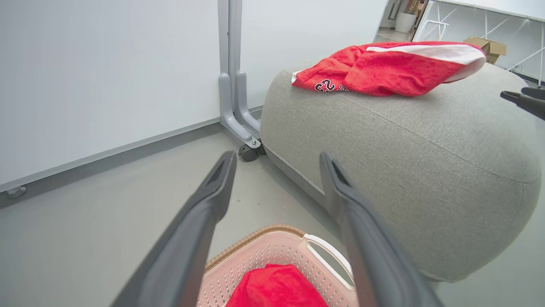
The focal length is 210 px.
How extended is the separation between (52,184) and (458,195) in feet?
2.967

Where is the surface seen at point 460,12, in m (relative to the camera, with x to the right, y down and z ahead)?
(2.421, -1.739, 2.516)

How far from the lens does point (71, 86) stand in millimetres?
435

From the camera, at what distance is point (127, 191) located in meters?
0.554

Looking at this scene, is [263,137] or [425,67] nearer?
[425,67]

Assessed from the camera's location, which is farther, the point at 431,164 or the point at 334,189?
the point at 431,164

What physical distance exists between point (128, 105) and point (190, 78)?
183 millimetres

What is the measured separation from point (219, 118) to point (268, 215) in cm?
40.0

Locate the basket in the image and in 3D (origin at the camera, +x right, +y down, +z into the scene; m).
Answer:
[273,247], at (0.001, 0.184, 0.381)

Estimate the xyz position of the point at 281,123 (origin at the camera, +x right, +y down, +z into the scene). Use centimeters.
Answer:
(2.2, -6.0, 51.5)

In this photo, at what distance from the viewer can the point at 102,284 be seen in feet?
1.255

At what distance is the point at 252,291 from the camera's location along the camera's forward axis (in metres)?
0.339

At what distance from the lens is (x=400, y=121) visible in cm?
35.0

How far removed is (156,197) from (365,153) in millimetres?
526

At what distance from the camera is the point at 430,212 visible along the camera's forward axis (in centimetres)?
32.0

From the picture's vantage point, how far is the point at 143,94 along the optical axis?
0.549 metres

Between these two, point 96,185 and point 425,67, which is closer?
point 425,67

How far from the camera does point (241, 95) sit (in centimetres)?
75.2
